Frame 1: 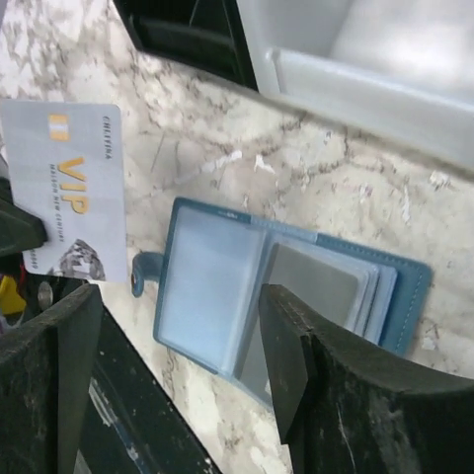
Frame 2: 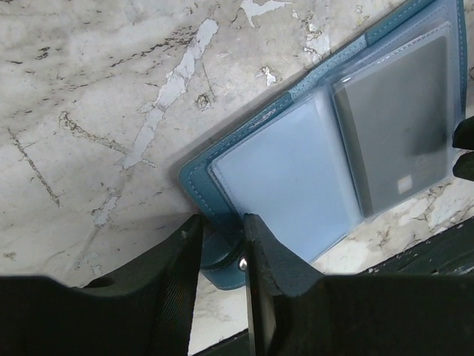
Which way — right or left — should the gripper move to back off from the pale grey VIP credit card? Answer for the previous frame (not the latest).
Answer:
right
